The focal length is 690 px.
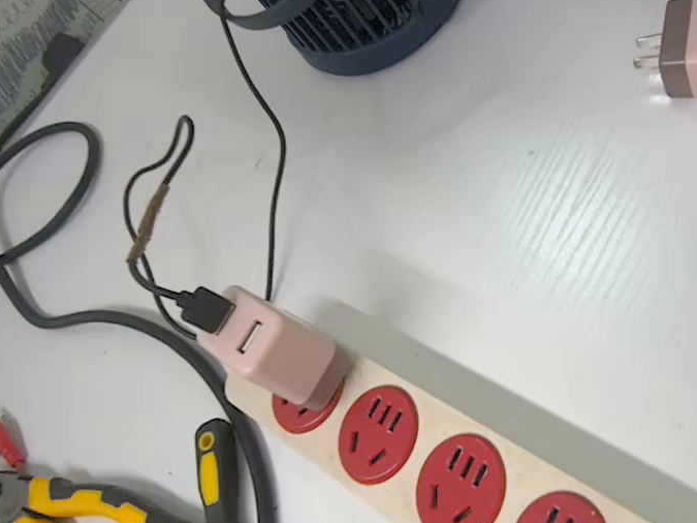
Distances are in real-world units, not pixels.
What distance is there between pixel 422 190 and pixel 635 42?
13.5cm

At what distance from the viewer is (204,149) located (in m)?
0.51

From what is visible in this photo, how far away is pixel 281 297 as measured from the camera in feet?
1.33

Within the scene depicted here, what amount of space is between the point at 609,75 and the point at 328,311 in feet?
0.62

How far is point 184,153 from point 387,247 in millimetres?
193

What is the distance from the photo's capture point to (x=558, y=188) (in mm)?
330

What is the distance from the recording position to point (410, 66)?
1.417 ft

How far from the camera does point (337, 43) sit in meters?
0.44

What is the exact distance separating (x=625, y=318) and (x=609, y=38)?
156mm

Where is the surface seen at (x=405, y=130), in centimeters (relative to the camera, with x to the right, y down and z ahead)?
(3.5, -7.1, 41.0)

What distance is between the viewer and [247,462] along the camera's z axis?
36.8cm

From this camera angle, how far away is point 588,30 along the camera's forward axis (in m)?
0.36

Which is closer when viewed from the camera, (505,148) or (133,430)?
(505,148)

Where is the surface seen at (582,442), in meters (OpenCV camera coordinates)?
(0.095, 0.069, 0.271)

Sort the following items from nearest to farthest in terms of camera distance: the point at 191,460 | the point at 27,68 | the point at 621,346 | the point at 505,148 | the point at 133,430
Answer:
1. the point at 621,346
2. the point at 505,148
3. the point at 191,460
4. the point at 133,430
5. the point at 27,68

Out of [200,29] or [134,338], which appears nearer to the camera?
[134,338]

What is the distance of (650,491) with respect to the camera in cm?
24.8

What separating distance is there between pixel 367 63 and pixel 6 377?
0.29 m

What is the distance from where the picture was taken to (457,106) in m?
0.39

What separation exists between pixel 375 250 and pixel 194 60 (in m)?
0.27

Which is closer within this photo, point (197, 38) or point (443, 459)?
point (443, 459)

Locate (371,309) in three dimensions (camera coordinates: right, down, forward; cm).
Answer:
(1.5, 2.3, 36.5)

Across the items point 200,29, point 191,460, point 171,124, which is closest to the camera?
point 191,460
